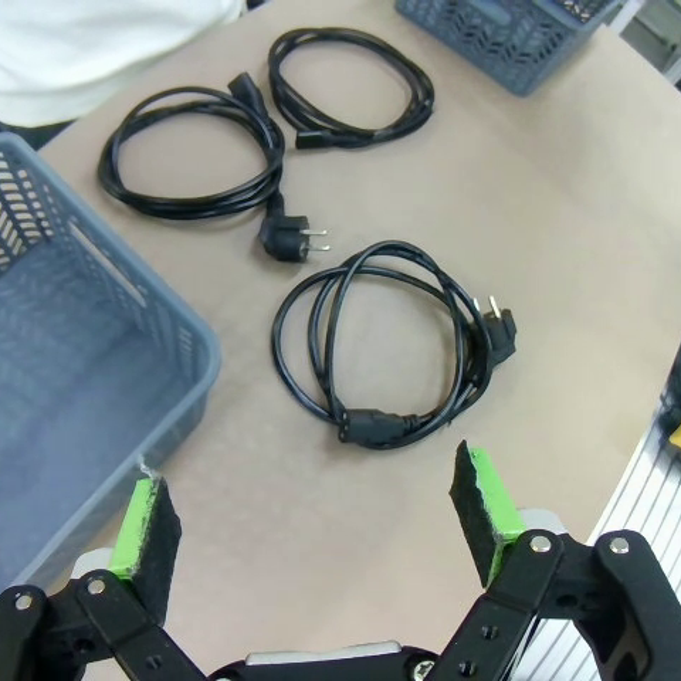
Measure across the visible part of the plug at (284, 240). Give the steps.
Real span ≈ 4.0 cm
Edges: (272, 255), (304, 217)
Apparent span = √((304 - 272)² + (255 - 217)²) = 50 px
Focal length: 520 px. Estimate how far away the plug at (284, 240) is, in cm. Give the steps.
Depth = focal length × real span / apparent span = 520 × 4.0 / 50 = 41.6 cm
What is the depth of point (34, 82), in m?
0.395
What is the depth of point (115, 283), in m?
0.313
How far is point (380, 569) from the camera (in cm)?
35.3
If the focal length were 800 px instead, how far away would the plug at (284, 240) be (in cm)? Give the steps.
Depth = focal length × real span / apparent span = 800 × 4.0 / 50 = 64.0 cm
